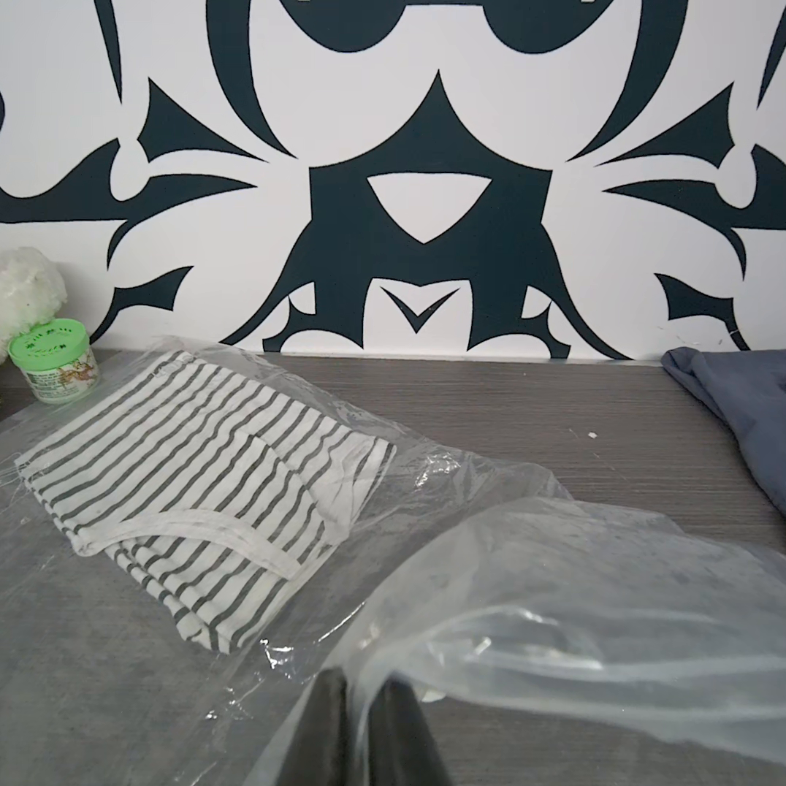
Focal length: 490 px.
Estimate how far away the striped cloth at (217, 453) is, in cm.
43.1
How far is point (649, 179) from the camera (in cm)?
46.4
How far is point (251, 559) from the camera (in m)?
0.357
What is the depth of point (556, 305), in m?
0.540
